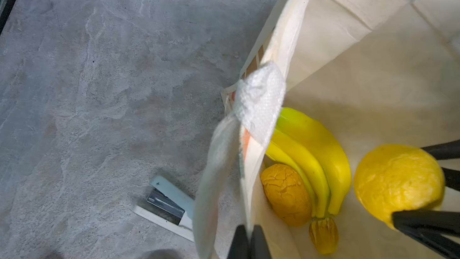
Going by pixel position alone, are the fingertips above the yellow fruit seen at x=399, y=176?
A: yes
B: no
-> B
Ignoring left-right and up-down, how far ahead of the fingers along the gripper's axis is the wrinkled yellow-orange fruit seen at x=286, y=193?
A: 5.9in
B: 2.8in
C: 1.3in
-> A
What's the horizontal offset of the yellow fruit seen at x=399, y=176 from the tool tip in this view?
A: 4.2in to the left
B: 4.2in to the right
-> B
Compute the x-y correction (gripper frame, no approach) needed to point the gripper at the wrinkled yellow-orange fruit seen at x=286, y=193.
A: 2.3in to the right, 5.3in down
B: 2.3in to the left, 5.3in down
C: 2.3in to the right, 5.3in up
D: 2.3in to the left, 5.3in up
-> A
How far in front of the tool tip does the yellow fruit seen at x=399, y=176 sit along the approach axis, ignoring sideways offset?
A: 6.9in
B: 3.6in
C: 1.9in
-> C
